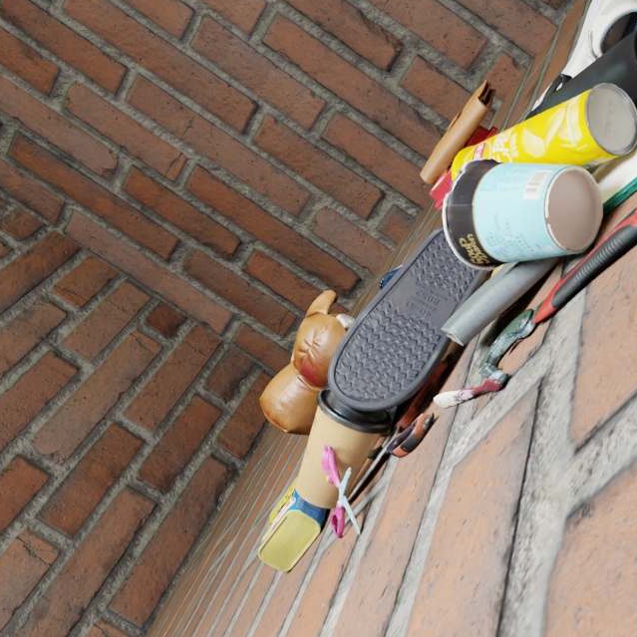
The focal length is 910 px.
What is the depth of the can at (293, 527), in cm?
120.6
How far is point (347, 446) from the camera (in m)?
1.046
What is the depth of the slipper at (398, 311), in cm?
108.6
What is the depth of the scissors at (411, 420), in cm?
105.7
